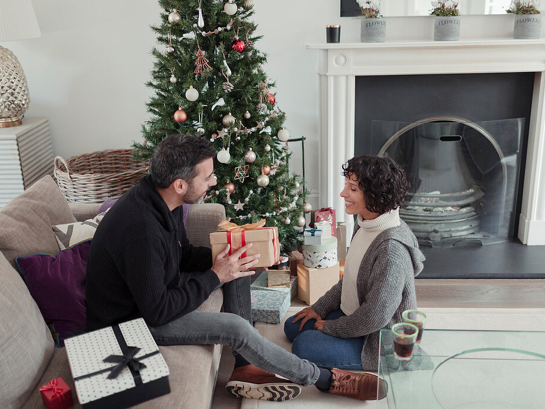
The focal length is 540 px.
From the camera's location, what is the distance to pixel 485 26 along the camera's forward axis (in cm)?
304

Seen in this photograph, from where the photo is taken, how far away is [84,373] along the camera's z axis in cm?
143

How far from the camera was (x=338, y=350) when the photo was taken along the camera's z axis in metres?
2.01

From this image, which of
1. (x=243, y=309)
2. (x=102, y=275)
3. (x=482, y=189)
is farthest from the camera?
(x=482, y=189)

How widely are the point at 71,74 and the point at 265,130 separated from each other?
4.38ft

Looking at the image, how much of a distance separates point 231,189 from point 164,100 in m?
0.53

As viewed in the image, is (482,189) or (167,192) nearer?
(167,192)

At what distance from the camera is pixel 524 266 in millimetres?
3045

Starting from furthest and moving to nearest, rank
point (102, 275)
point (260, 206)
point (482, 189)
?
point (482, 189) → point (260, 206) → point (102, 275)

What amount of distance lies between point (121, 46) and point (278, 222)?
1.45m

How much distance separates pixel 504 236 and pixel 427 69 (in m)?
1.17

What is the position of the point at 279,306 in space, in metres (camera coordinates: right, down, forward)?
(0.03, 0.47, 2.52)

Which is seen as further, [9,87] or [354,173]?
[9,87]

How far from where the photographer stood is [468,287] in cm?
289

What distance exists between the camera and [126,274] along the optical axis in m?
1.64

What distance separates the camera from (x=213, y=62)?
247cm

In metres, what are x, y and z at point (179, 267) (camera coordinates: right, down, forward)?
(-0.36, 0.24, 2.07)

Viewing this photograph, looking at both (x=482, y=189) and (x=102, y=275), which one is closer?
(x=102, y=275)

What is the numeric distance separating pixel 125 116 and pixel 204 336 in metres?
1.98

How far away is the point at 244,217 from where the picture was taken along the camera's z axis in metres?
2.73

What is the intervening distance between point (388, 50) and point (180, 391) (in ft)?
7.17

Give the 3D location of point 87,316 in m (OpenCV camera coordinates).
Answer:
(-0.61, 0.37, 1.76)

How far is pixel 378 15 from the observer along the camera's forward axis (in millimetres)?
2943
